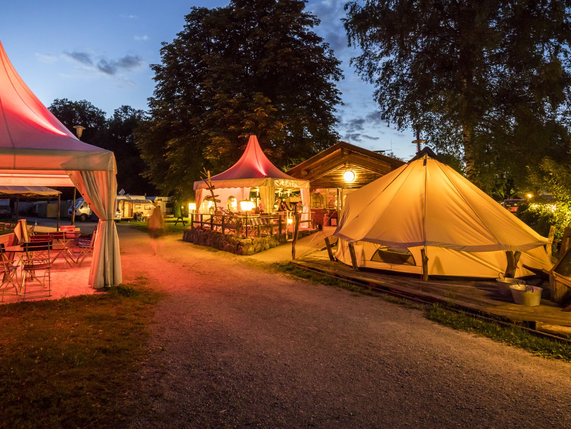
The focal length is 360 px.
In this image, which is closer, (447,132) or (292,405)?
(292,405)

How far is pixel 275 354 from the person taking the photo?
413 cm

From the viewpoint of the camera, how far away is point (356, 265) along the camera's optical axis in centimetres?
869

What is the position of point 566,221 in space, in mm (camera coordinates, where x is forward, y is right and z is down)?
(8754, 6334, 158)

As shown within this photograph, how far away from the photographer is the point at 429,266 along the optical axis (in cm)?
800

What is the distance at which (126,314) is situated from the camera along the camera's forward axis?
17.6 feet

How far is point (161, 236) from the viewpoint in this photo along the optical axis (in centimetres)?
1669

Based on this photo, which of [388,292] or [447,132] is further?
[447,132]

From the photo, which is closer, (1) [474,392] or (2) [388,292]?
(1) [474,392]

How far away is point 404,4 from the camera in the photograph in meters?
15.7

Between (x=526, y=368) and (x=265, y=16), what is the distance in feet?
77.8

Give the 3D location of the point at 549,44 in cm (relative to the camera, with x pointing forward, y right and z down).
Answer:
(1554, 1061, -687)

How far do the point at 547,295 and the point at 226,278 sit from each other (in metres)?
6.06

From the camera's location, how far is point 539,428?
2.92 metres

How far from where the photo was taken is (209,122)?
22.1 m

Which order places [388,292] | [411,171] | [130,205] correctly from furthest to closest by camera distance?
1. [130,205]
2. [411,171]
3. [388,292]

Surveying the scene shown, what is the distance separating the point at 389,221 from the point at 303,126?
1538 cm

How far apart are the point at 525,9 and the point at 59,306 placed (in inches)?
740

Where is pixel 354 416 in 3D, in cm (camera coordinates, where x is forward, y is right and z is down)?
(297, 54, 162)

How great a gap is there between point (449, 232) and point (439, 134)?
411 inches

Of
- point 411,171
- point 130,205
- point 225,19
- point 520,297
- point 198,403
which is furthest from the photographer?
point 130,205

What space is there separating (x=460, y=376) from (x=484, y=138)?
13.8 m

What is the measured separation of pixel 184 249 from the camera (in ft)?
42.1
